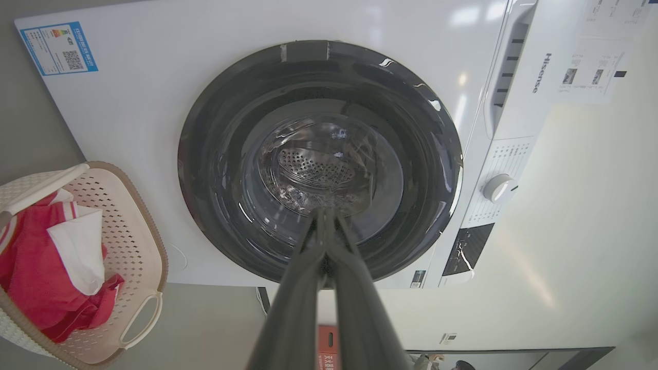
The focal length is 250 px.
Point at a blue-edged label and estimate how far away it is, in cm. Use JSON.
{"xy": [55, 42], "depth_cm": 36.4}
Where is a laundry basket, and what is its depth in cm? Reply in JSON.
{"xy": [99, 185], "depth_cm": 42.4}
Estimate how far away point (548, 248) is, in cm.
83.2
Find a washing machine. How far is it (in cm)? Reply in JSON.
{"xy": [270, 109], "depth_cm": 39.1}
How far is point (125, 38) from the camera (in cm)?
35.8
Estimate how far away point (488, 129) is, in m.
0.43
